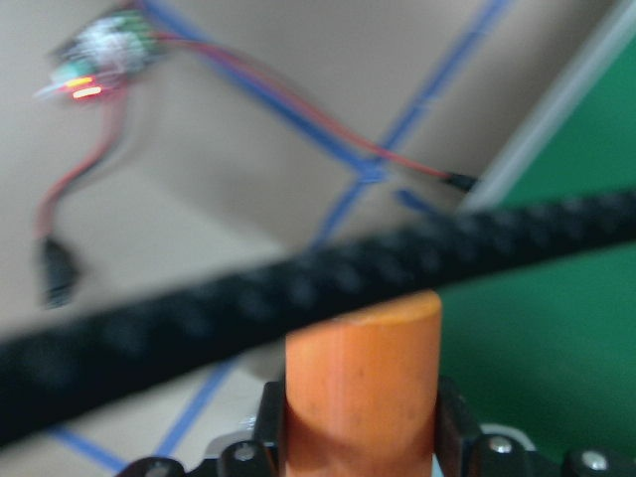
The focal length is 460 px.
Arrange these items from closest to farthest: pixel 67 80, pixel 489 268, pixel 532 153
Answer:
pixel 489 268
pixel 532 153
pixel 67 80

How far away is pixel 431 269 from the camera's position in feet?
0.499

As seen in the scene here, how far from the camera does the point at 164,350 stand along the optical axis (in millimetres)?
119

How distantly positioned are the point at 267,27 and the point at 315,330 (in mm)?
203

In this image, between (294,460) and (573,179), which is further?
(573,179)

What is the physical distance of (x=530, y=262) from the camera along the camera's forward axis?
18.1cm

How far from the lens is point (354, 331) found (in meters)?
0.125

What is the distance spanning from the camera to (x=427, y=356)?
12.9 centimetres

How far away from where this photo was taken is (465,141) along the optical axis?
279 millimetres

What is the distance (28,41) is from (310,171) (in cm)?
17.4

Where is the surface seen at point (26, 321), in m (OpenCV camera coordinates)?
(-0.178, 0.049, 0.278)

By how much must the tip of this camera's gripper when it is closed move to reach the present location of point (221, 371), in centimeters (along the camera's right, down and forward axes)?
(-7.5, 2.5, 12.9)

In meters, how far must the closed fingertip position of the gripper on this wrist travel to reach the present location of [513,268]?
0.080

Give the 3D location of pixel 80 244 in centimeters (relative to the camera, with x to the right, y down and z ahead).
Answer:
(-14.3, 0.3, 27.5)

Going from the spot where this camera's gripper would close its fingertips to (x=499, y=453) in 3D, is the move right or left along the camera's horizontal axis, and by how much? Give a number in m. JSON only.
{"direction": "right", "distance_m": 0.028}

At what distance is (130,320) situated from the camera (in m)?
0.120

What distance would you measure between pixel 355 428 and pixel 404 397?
1.6cm

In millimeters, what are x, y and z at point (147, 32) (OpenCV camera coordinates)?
(-99, -119, 262)

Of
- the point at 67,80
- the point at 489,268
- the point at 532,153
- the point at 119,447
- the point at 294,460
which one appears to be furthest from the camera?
the point at 119,447

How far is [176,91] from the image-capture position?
0.267 metres

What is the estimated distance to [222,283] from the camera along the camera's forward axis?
13.9 cm

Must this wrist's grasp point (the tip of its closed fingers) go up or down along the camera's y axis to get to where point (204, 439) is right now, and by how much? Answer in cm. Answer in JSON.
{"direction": "down", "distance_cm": 7.0}

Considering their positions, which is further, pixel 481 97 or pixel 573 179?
pixel 481 97

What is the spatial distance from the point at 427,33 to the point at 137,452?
12.40 inches
